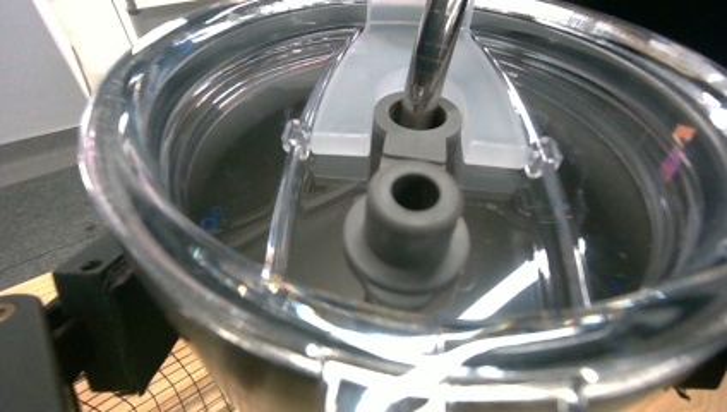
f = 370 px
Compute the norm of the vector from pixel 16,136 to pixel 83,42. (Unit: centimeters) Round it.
56 centimeters
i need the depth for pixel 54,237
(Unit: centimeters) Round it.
111 centimeters
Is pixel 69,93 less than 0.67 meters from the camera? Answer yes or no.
no
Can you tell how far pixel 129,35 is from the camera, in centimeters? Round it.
159 centimeters
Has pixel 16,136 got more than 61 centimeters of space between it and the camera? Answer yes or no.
yes
